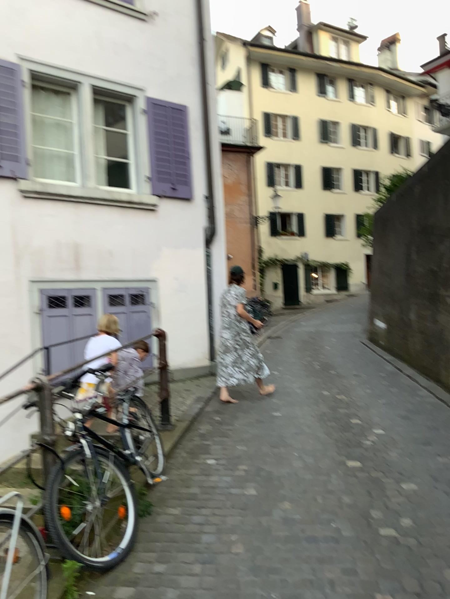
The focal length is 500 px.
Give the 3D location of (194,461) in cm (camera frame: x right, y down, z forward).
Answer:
(-25, 131, 398)

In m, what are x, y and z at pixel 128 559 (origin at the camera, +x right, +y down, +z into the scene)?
(-0.52, 1.41, 2.67)

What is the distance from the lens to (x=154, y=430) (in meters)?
3.94

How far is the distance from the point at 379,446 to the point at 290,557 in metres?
1.81

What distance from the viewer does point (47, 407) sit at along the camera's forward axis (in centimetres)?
273

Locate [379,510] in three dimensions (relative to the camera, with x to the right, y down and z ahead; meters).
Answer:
(0.96, 1.33, 3.12)

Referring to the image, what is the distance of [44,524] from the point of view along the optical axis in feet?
7.82

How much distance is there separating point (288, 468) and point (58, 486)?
1734 mm

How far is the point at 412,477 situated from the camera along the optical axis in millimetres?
3590

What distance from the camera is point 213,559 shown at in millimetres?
2641

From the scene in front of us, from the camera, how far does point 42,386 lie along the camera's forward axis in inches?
109

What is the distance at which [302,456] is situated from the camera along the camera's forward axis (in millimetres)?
4027

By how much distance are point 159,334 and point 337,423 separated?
75.5 inches

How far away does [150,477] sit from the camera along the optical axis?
11.9 ft

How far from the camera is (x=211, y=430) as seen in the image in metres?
4.72
